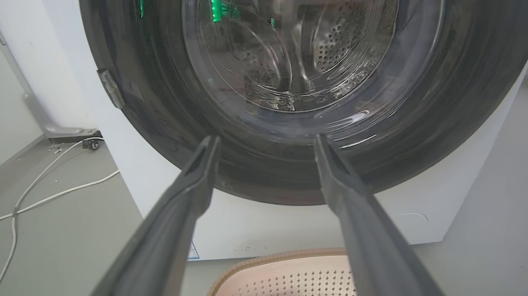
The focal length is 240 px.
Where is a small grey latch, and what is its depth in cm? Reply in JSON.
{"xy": [110, 87], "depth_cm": 26.9}
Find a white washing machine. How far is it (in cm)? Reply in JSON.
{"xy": [274, 232], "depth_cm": 46.7}
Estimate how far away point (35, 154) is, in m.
0.96
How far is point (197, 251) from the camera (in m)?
0.50
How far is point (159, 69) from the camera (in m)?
0.28
